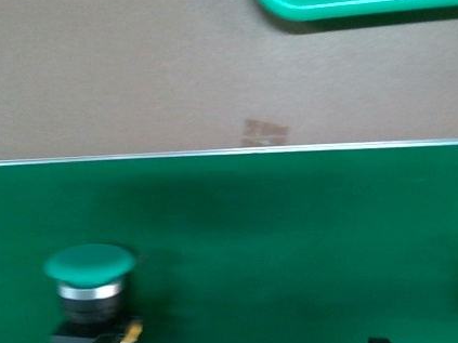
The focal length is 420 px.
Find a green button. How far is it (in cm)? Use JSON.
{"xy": [91, 265], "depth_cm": 20.8}
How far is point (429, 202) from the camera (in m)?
0.21
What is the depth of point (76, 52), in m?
0.27
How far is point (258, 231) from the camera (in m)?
0.22
